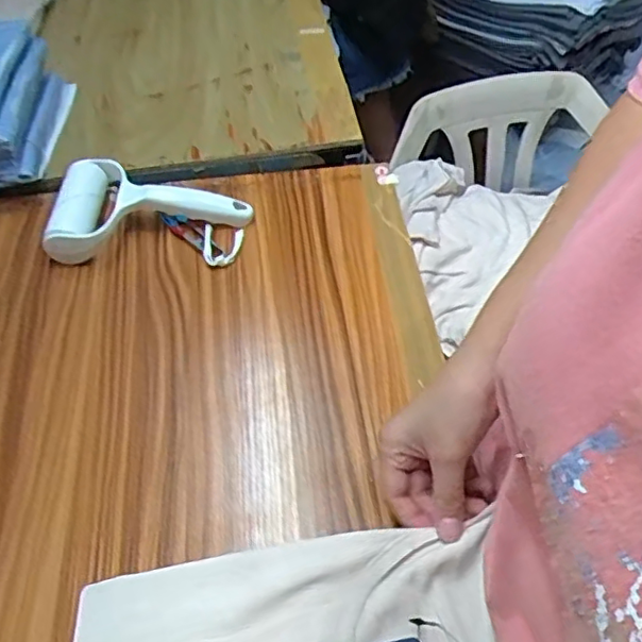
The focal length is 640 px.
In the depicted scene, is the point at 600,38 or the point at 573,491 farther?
the point at 600,38

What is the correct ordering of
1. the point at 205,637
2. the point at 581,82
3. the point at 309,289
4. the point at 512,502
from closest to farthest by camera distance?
the point at 512,502 < the point at 205,637 < the point at 309,289 < the point at 581,82

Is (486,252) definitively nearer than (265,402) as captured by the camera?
No

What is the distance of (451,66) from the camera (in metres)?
1.628

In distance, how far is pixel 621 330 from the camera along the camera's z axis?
0.191m

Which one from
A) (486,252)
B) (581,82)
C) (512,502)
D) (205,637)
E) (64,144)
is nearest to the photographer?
(512,502)

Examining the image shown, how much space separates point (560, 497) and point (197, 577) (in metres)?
0.261

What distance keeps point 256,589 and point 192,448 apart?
14.0 cm

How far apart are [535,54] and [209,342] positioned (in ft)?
4.299

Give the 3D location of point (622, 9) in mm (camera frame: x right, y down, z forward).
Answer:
(723, -749, 1526)

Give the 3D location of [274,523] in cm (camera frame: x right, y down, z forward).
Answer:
(-3.2, 14.2, 44.6)

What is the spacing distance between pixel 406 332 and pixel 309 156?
0.262 metres

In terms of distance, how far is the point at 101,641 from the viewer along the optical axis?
1.213ft

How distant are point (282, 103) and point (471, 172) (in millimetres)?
380

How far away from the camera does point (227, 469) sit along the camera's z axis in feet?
1.558

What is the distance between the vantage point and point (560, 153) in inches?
64.24

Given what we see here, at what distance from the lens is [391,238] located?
631 millimetres

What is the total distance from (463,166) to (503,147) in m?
0.073

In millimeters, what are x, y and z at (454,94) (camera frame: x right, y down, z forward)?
(200, -341, 954)

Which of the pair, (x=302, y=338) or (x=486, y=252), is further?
(x=486, y=252)

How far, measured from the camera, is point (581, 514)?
19.4cm

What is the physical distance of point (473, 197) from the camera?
92.8 centimetres

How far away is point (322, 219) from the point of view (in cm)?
64.8
